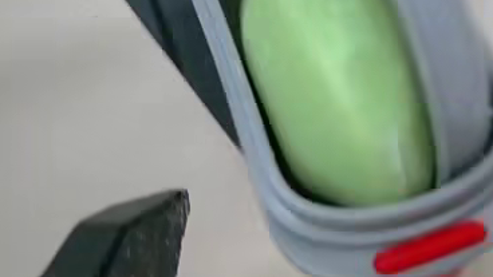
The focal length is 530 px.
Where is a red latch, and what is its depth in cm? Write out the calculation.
Location: (426, 248)
Edges: (375, 268), (484, 226)
Size in the image = √((484 − 375)² + (268 − 226)²) = 117 px
Physical size ≈ 1.9 cm
Distance = focal length × physical size / size in the image = 530 × 1.9 / 117 = 8.6 cm
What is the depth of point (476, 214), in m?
0.08
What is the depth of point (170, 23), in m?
0.10
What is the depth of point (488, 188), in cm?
8.2
